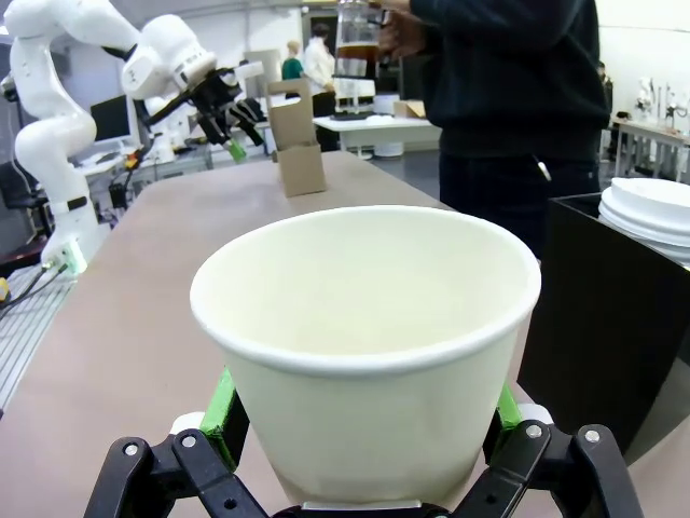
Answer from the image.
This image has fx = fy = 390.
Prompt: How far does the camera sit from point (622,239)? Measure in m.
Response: Point (622,239) sits about 0.158 m away.

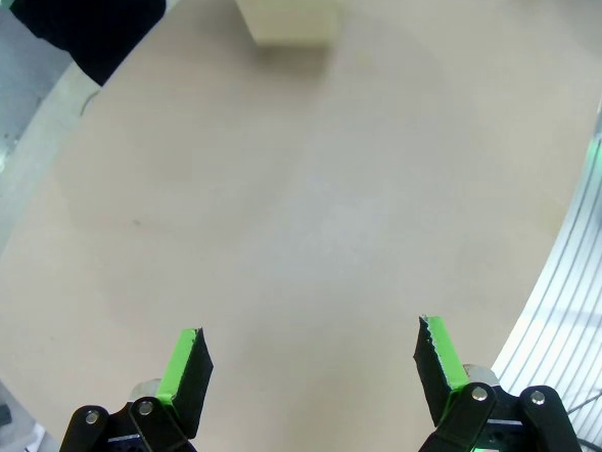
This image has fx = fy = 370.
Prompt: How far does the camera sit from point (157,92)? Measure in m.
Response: Point (157,92) sits about 0.433 m away.

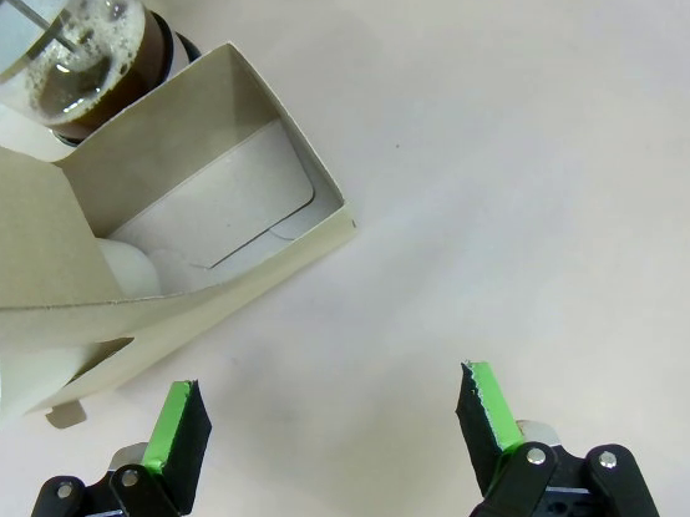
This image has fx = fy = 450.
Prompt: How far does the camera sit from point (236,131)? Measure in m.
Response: Point (236,131) sits about 0.239 m away.

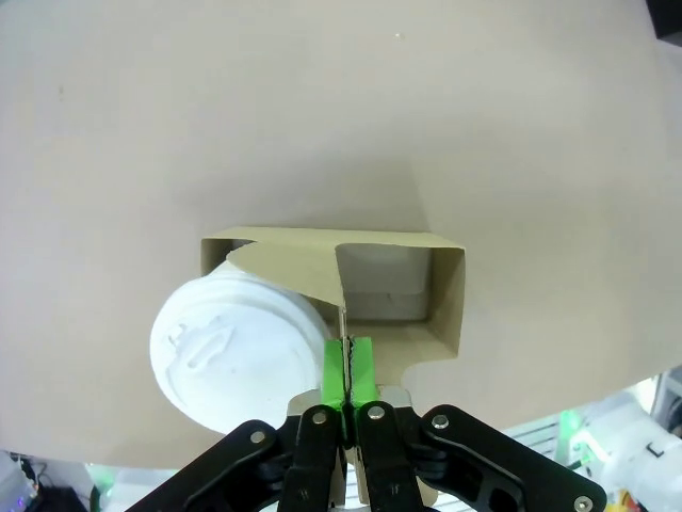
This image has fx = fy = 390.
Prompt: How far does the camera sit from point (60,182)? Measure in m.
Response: Point (60,182) sits about 0.310 m away.

